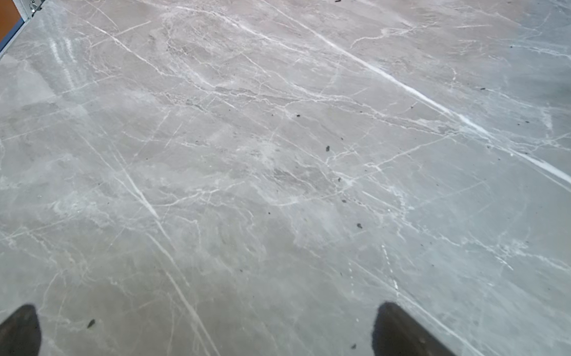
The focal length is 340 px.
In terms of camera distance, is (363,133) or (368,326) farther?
(363,133)

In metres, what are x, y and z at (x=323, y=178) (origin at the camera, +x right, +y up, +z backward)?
(0.022, 0.001, -0.228)

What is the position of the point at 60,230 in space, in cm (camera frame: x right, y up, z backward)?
(-13.5, -3.1, -19.1)

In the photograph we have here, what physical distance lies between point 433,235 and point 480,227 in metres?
0.027

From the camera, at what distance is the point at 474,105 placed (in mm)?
272

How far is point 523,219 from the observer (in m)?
0.224

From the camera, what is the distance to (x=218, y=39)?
0.304 meters

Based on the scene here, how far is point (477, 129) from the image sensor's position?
0.259 meters

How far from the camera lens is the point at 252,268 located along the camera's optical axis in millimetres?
192

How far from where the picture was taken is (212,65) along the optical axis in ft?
0.927

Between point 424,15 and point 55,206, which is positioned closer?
point 55,206

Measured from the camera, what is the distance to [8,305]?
0.166 metres

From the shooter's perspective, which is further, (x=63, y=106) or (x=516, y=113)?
(x=516, y=113)

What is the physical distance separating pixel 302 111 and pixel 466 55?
0.146 meters

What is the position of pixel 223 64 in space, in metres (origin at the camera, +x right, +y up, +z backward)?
(-0.053, 0.091, -0.283)

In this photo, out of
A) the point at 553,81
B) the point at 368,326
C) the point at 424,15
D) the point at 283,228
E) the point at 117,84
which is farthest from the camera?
the point at 424,15

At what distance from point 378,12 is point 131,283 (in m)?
0.308

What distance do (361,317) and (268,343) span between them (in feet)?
0.151

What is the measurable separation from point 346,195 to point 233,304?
90mm

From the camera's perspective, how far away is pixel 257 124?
0.248 metres

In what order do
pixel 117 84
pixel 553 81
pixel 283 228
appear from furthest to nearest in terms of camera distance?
1. pixel 553 81
2. pixel 117 84
3. pixel 283 228

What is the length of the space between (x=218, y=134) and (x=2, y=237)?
0.149 meters

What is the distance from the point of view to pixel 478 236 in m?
0.215
